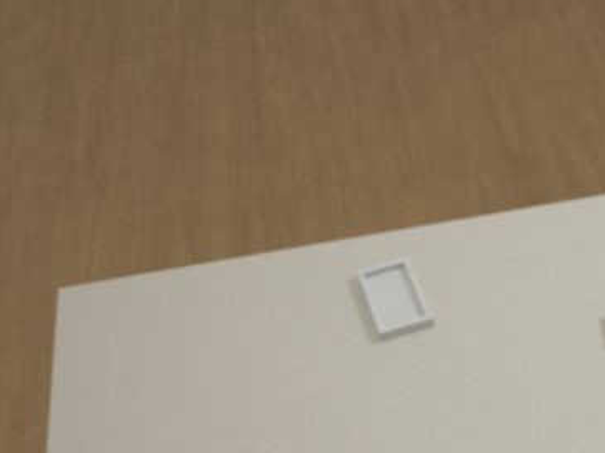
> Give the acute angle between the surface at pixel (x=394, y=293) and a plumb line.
90 deg
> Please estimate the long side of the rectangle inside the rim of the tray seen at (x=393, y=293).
7 centimetres
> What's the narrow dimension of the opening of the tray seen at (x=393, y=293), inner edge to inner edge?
4 centimetres
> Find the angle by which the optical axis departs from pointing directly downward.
43 deg
